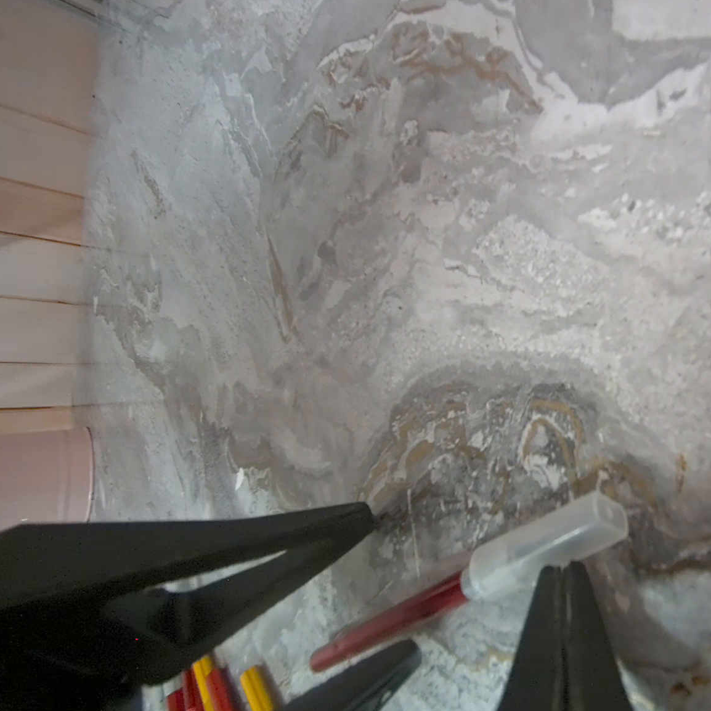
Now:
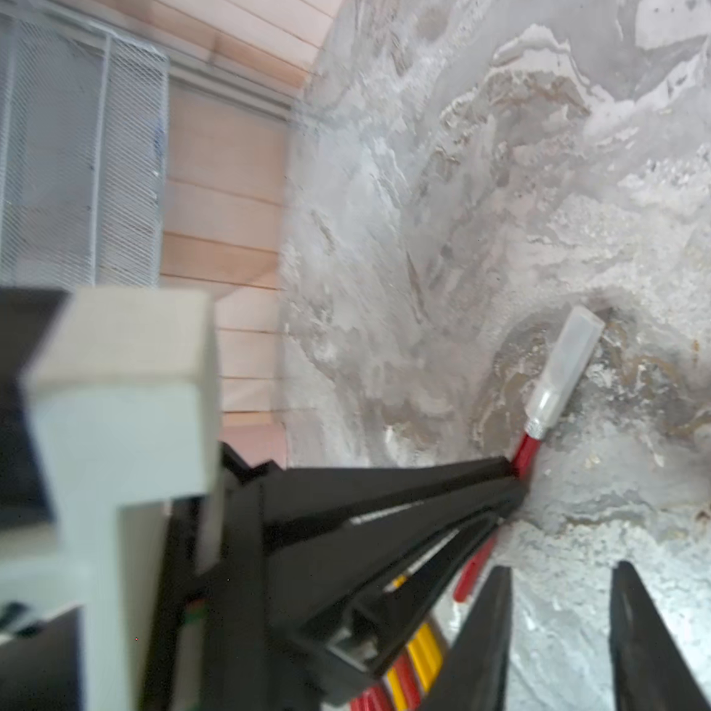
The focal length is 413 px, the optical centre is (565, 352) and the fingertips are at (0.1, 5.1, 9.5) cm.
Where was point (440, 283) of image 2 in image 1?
[316, 293]
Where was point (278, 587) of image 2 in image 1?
out of view
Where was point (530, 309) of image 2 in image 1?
[446, 359]
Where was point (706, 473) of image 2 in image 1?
[689, 634]
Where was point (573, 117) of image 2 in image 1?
[516, 110]
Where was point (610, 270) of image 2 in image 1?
[562, 333]
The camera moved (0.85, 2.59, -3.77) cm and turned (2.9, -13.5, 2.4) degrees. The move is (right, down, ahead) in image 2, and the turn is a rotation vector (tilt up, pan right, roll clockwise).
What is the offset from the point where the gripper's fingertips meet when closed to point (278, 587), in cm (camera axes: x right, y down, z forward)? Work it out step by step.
Same point in image 1: out of view, so can't triangulate
Depth ≈ 10.4 cm
Right of the camera ≈ -7.2 cm
Down from the camera ≈ 5.5 cm
Offset = (right, down, depth) − fingertips = (-7.2, 5.5, 10.4) − (0.1, 5.1, 9.5) = (-7.3, 0.4, 0.9) cm
If I closed now, would that point be between the fingertips? no
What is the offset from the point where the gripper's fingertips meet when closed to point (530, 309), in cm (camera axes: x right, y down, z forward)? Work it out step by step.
Same point in image 1: (446, 359)
Lens distortion: small
Without the rotation = (446, 359) rotated by (-2.9, 13.5, -2.4) degrees = (547, 382)
Shift in y = 382 − 309 = 73 px
Pixels from centre = 382 − 352 = 30 px
Depth = (focal length × move down − pixels from centre × move ahead) / shift = (413 × 2.59 − 30 × (-3.77)) / 73 = (1069.67 − (-113.1)) / 73 = 1182.77 / 73 = 16.2 cm
Right of the camera = (x − centre x) × depth / focal length = (530 − 565) × 16.2 / 413 = -1.4 cm
Down from the camera = (y − centre y) × depth / focal length = (309 − 352) × 16.2 / 413 = -1.7 cm
Offset = (right, down, depth) − fingertips = (-1.4, -1.7, 16.2) − (0.1, 5.1, 9.5) = (-1.5, -6.8, 6.7) cm
If I closed now, would that point be between the fingertips? no
